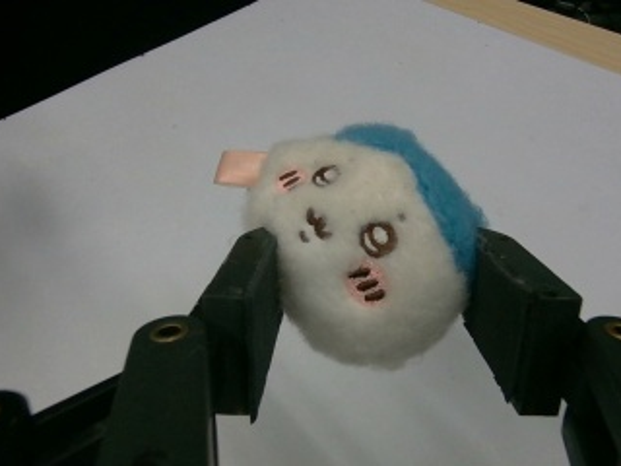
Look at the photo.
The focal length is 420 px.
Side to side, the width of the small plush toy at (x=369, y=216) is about 37 millimetres.
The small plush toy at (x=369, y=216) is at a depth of 74 millimetres.
